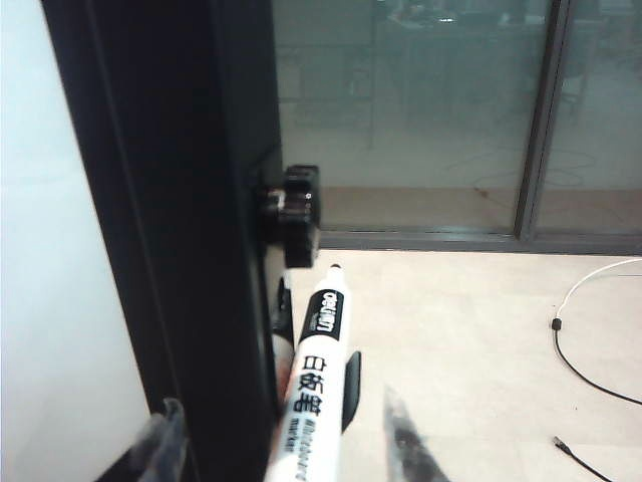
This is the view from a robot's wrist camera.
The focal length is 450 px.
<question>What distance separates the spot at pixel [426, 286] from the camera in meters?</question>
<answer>1.67 metres</answer>
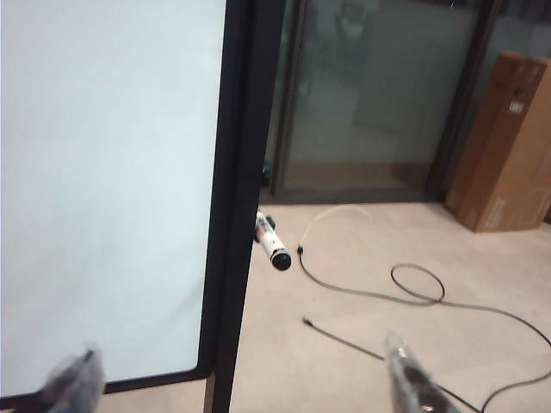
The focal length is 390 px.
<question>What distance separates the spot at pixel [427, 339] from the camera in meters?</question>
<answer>1.45 metres</answer>
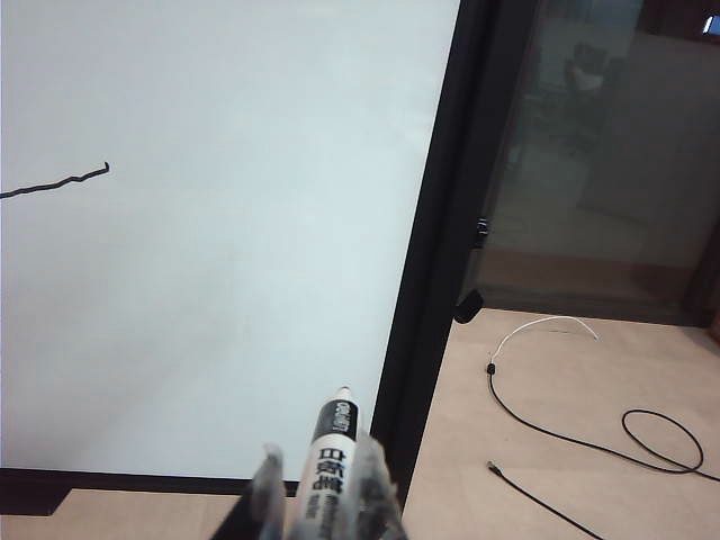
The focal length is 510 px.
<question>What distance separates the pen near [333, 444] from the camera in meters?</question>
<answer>0.10 metres</answer>
